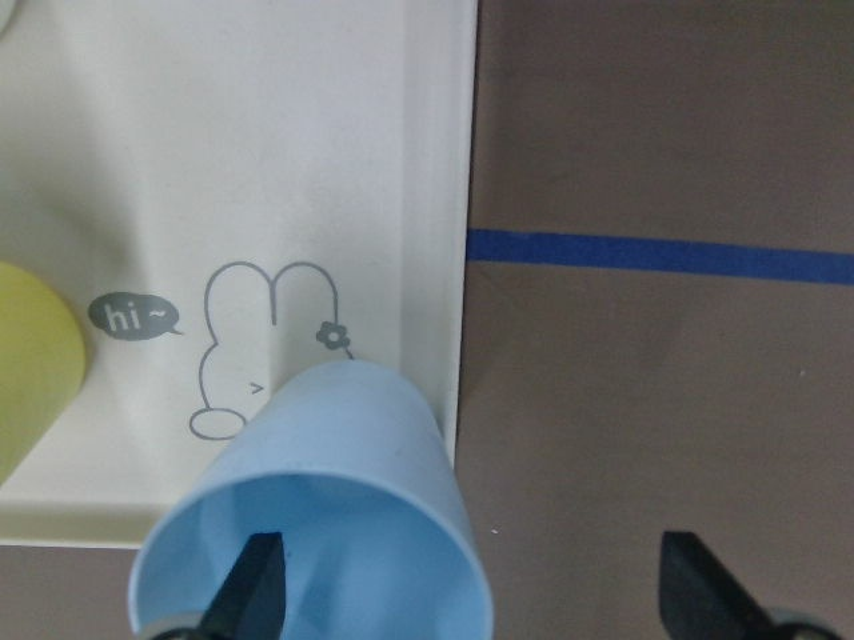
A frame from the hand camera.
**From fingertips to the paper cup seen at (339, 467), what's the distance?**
approx. 5.3 cm

